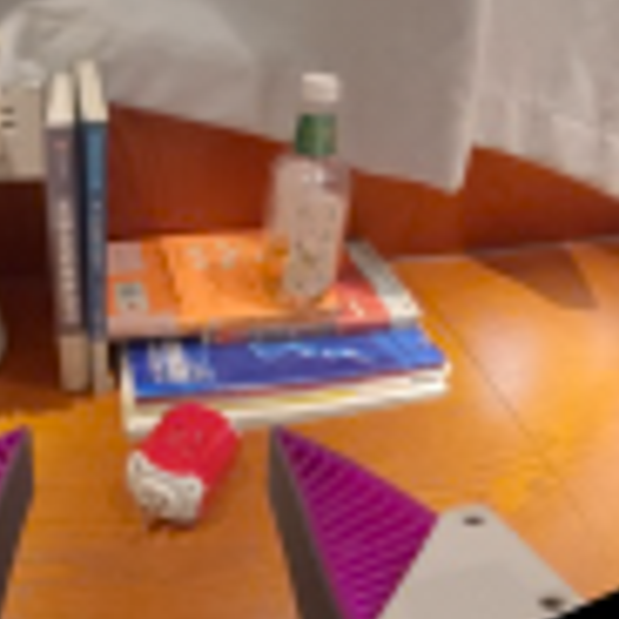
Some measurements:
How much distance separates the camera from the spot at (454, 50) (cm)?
44.7 centimeters.
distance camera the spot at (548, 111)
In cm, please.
60.8 centimeters.
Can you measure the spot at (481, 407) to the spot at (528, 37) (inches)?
15.3 inches.
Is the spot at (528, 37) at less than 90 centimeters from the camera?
Yes.
